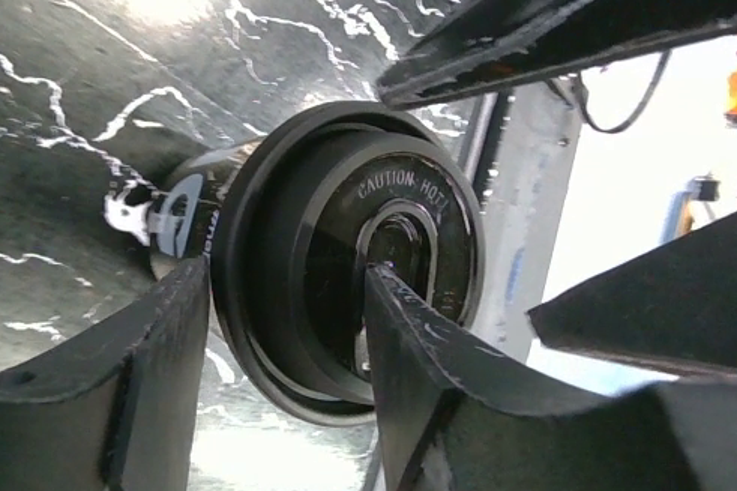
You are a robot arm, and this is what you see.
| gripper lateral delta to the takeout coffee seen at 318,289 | 7 millimeters to the right. |
